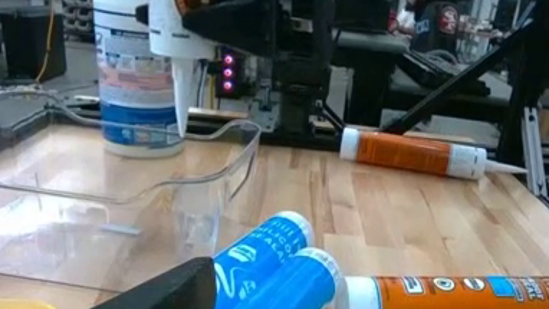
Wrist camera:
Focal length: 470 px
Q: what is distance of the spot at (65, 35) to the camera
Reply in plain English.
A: Looks like 161 inches.
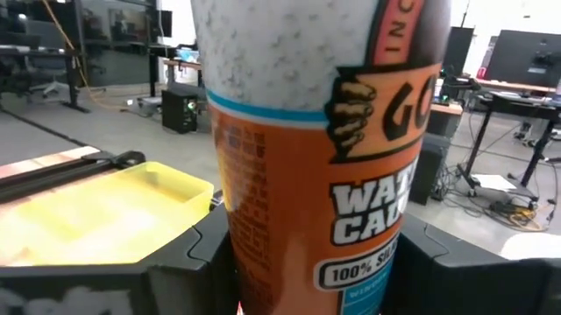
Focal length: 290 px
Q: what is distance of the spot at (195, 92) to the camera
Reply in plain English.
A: Looks like 139 inches.
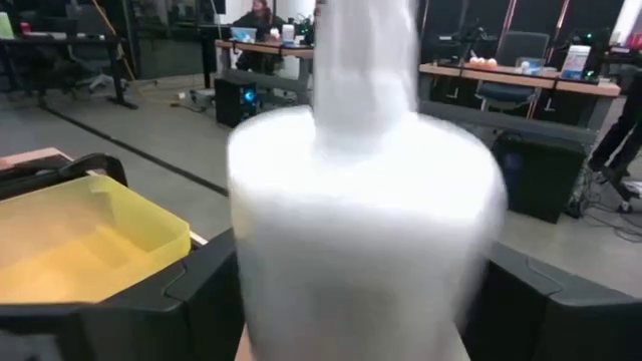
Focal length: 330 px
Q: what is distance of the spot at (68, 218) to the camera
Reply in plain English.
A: Looks like 15 inches.
